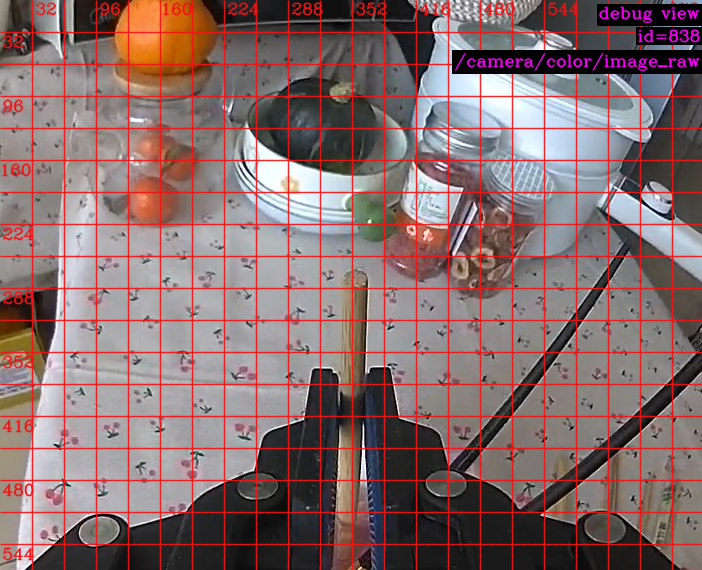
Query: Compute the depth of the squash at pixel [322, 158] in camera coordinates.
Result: 42.9 cm
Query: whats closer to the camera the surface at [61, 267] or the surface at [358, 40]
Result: the surface at [61, 267]
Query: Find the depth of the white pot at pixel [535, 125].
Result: 38.6 cm
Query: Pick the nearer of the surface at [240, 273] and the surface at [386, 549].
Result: the surface at [386, 549]
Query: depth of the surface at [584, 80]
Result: 44.1 cm
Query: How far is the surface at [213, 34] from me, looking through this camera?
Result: 36.1 cm
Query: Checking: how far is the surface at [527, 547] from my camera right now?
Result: 6.4 cm
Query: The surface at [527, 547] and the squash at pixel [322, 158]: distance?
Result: 39.6 cm
